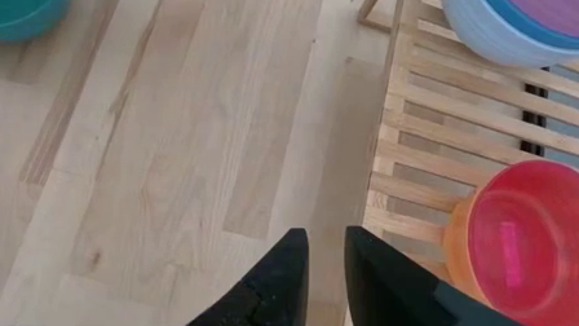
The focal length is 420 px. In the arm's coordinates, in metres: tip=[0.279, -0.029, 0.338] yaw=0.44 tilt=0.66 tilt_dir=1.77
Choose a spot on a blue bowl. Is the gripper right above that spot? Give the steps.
Blue bowl: at (542, 34)
Spot straight below the gripper: (233, 279)
Error right in the image ≈ 0.180 m
Error up in the image ≈ 0.151 m
Image right, in the arm's axes = (cos(yaw), sin(yaw)) = (cos(0.44), sin(0.44)) = (0.905, 0.426)
Image up, in the arm's axes = (-sin(yaw), cos(yaw)) = (-0.426, 0.905)
Move = error right * image right + error up * image up = 0.180 * (0.905, 0.426) + 0.151 * (-0.426, 0.905) = (0.099, 0.213) m
Target = tip + move = (0.279, -0.029) + (0.099, 0.213) = (0.378, 0.184) m
Length of the move = sqrt(0.099^2 + 0.213^2) = 0.235 m
Lined up (within 0.02 m)? 0.235 >= 0.02, so no
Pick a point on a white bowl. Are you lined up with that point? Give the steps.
White bowl: at (490, 35)
Spot straight below the gripper: (233, 279)
Error right in the image ≈ 0.162 m
Error up in the image ≈ 0.164 m
Image right, in the arm's axes = (cos(yaw), sin(yaw)) = (cos(0.44), sin(0.44)) = (0.905, 0.426)
Image up, in the arm's axes = (-sin(yaw), cos(yaw)) = (-0.426, 0.905)
Move = error right * image right + error up * image up = 0.162 * (0.905, 0.426) + 0.164 * (-0.426, 0.905) = (0.077, 0.217) m
Target = tip + move = (0.279, -0.029) + (0.077, 0.217) = (0.356, 0.188) m
Length of the move = sqrt(0.077^2 + 0.217^2) = 0.230 m
Lined up (within 0.02 m)? 0.230 >= 0.02, so no
